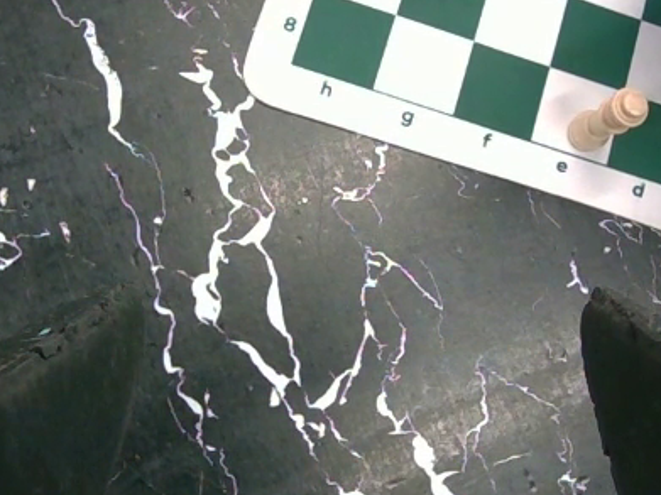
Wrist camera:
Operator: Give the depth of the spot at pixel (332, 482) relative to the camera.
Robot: 30.4cm
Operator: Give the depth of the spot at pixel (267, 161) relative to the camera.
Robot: 31.3cm
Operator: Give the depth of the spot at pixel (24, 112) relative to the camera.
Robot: 30.7cm
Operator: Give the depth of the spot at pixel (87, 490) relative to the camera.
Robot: 12.5cm
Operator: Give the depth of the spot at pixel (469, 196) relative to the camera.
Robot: 31.8cm
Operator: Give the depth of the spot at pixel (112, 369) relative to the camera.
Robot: 13.5cm
